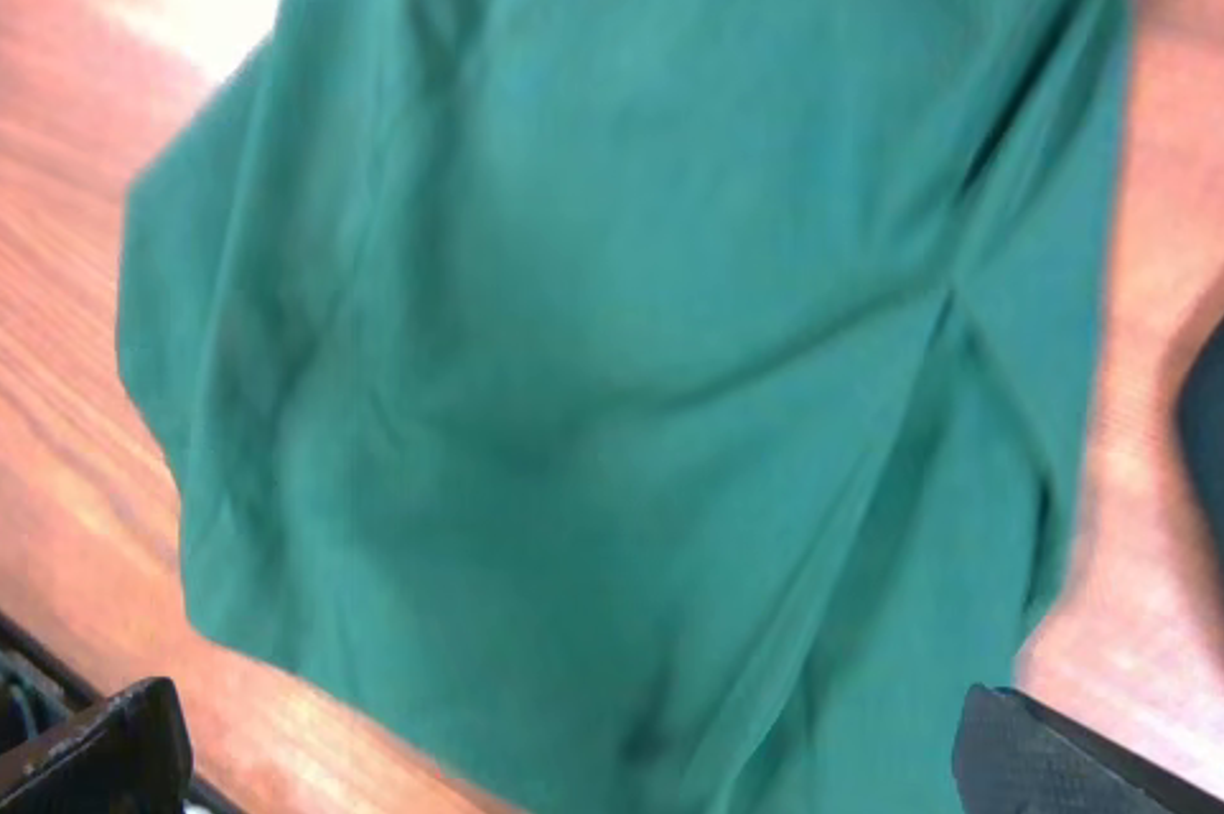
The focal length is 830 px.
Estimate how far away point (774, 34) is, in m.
0.343
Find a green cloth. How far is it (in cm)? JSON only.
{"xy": [617, 242], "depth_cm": 35.6}
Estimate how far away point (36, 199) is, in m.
0.492
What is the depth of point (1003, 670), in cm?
31.6
